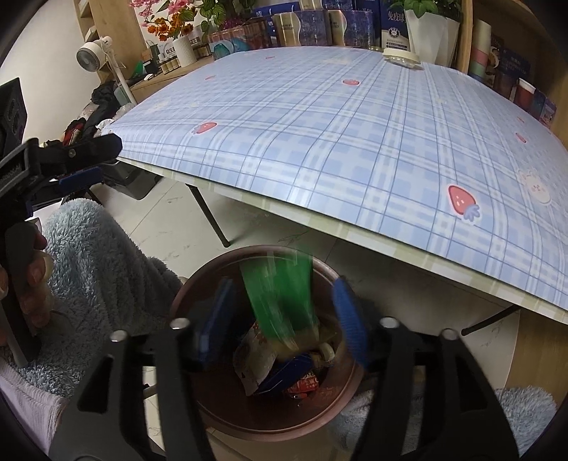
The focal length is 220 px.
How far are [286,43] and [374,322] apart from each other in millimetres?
994

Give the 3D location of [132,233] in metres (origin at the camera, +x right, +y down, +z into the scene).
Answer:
(-0.696, 0.028, 0.831)

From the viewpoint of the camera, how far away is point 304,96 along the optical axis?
0.229 metres

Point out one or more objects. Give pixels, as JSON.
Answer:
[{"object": "brown bin", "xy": [198, 407]}, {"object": "blurred green wrapper", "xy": [280, 298]}]

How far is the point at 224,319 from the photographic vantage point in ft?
0.288

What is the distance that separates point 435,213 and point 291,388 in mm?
356

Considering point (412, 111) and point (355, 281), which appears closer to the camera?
point (412, 111)

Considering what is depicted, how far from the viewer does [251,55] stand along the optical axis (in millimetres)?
493

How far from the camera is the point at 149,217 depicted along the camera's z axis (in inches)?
34.05

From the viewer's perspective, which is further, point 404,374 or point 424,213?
point 424,213

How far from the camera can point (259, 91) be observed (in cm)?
26.3

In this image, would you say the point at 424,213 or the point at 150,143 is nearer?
the point at 424,213

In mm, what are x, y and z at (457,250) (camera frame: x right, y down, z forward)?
(113, 15, 110)

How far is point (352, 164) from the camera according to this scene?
5.83 inches

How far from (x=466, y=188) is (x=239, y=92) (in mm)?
305

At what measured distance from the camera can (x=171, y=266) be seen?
70.3 centimetres

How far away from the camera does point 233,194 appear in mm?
190

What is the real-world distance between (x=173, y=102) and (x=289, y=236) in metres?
0.516
